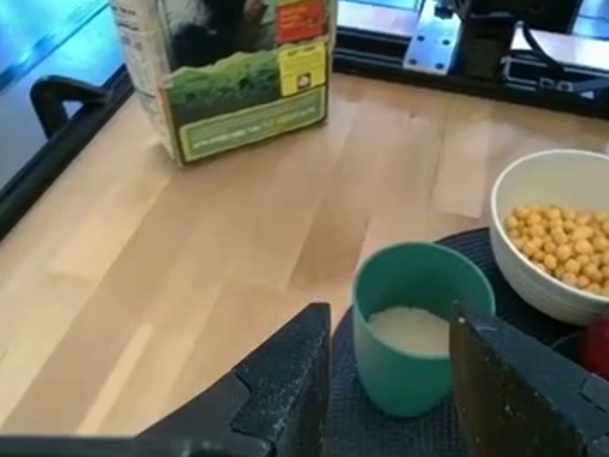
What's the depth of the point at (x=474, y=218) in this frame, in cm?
48.8 centimeters

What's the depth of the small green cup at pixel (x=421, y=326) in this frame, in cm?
37.3 centimeters

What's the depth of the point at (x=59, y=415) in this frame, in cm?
37.1 centimeters

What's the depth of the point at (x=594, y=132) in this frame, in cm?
56.8 centimeters

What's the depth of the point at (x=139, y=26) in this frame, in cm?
43.2 centimeters

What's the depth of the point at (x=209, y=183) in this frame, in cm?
52.0 centimeters

